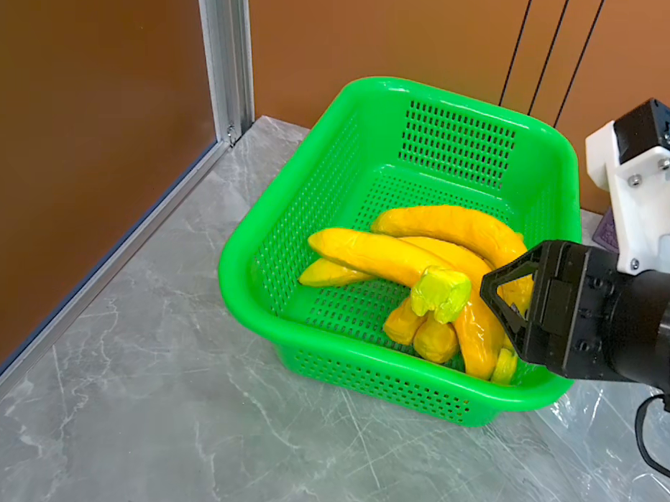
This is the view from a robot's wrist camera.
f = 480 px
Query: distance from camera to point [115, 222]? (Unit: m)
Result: The camera is 0.531 m from point [115, 222].
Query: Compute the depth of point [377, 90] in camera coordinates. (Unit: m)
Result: I'd say 0.558 m.
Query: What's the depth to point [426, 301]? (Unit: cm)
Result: It's 33.7 cm away.
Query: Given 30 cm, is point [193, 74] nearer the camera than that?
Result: Nope
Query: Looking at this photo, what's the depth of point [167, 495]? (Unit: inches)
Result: I'd say 13.3 in.
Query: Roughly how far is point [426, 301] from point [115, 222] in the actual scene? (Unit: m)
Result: ~0.341 m
